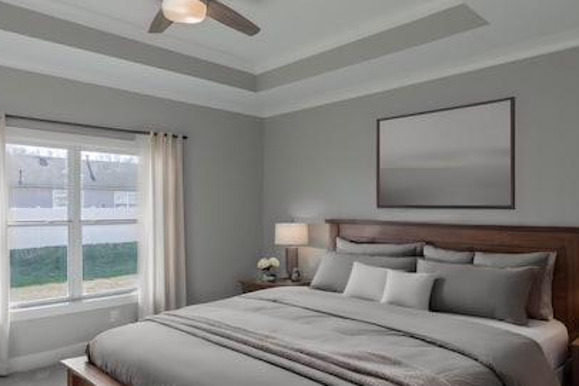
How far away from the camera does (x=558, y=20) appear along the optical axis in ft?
10.1

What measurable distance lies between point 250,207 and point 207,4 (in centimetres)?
306

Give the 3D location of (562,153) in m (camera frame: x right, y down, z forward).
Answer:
(1.99, -0.29, 3.33)

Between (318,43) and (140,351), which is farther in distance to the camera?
(318,43)

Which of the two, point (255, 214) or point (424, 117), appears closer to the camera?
point (424, 117)

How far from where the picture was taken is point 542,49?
3414mm

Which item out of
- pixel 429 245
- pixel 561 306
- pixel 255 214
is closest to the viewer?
pixel 561 306

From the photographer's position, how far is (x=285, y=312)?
2967mm

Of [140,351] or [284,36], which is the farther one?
[284,36]

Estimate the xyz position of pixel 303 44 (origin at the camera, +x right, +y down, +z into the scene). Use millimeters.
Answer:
(119, -1357, 4162)

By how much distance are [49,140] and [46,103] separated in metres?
0.32

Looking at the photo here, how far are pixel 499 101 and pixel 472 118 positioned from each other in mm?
240

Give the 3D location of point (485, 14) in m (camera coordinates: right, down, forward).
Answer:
(1.27, -1.16, 2.99)

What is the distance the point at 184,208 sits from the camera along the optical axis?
476 cm

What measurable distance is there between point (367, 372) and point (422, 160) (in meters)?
2.55

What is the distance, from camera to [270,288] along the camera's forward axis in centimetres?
414

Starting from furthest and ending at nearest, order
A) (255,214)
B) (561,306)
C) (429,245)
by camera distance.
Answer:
(255,214) > (429,245) > (561,306)

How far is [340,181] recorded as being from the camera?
4.74 metres

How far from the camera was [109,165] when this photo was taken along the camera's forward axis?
4345mm

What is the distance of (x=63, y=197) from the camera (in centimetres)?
408

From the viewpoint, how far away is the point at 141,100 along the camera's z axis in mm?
4467

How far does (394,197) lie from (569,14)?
1922 mm

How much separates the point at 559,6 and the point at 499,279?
1.77m
